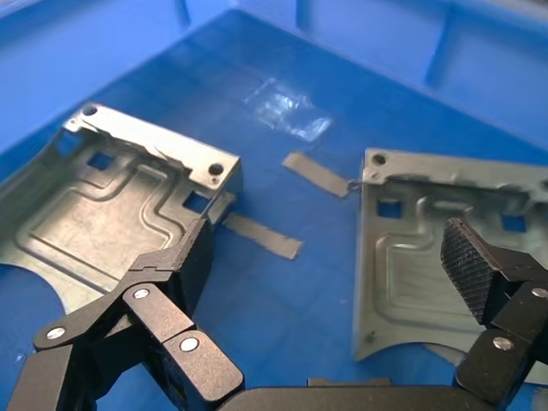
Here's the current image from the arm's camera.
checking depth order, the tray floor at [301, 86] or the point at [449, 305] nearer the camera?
point at [449, 305]

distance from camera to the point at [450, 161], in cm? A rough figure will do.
19

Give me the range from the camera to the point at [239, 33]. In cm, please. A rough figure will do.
28

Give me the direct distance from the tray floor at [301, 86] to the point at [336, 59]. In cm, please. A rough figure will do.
4

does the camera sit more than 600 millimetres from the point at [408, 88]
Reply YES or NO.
NO

